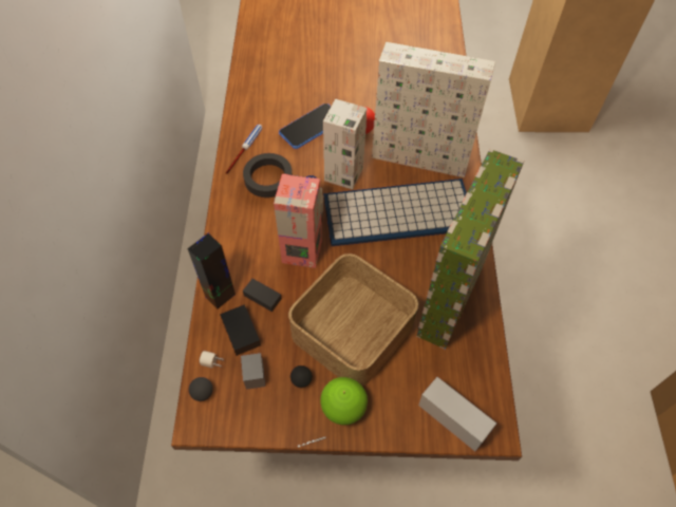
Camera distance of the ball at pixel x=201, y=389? approximately 107 cm
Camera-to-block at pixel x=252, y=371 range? approximately 108 cm
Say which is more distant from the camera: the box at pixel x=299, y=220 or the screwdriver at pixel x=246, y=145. the screwdriver
